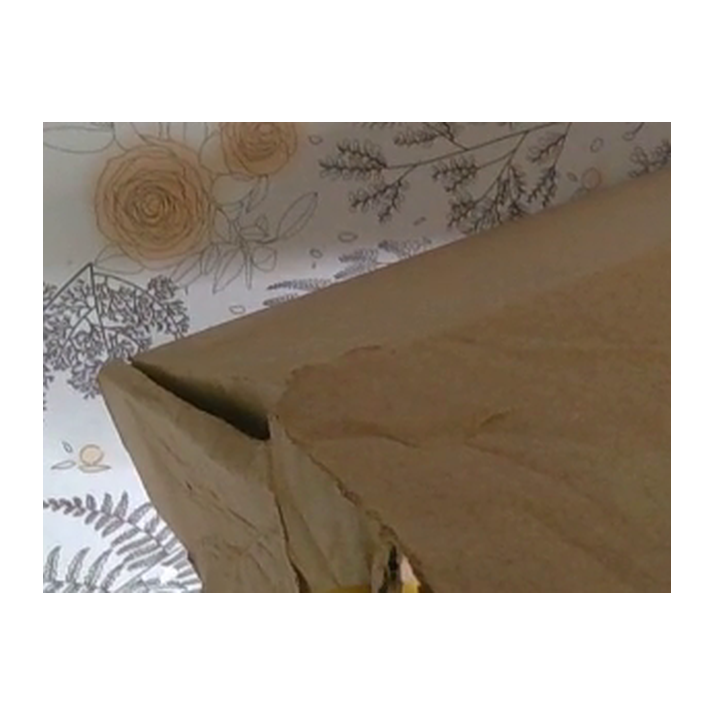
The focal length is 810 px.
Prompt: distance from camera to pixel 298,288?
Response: It's roughly 29.2 centimeters from the lens.

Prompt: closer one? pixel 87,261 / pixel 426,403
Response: The closer one is pixel 426,403.

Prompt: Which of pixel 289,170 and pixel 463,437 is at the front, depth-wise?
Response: Pixel 463,437 is closer to the camera.

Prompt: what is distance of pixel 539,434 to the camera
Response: 9.0 centimeters or so.

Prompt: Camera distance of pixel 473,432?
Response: Pixel 473,432 sits about 9.0 centimeters away.

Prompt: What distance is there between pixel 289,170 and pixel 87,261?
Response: Around 7.5 centimeters.

